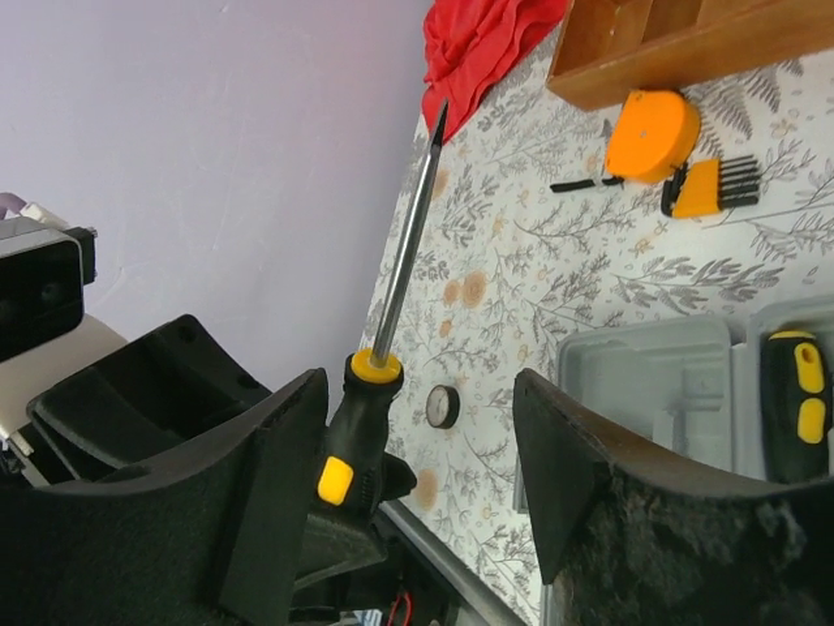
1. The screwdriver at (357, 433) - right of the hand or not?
Nope.
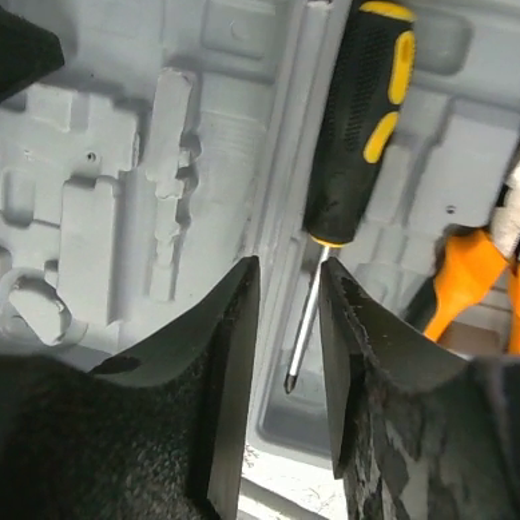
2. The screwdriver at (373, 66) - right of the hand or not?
Yep.
